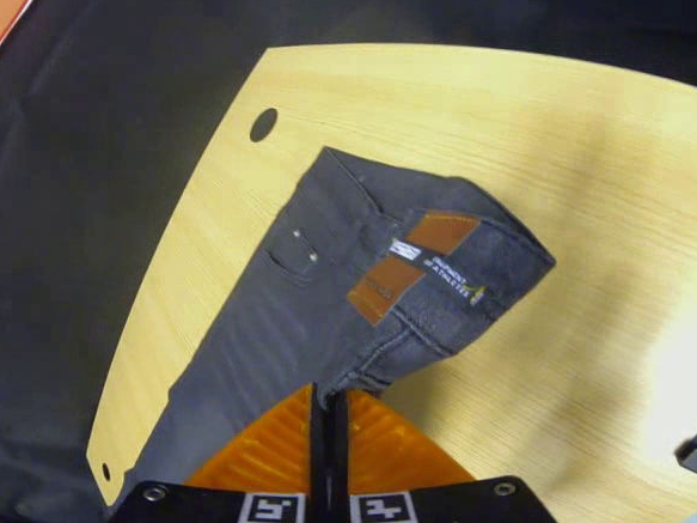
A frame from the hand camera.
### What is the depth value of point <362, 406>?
roughly 12.3 centimetres

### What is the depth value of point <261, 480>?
roughly 8.2 centimetres

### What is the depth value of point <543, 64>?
roughly 24.9 centimetres

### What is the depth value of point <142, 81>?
roughly 42.3 centimetres

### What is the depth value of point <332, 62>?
roughly 43.0 centimetres

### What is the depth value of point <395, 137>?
roughly 33.4 centimetres

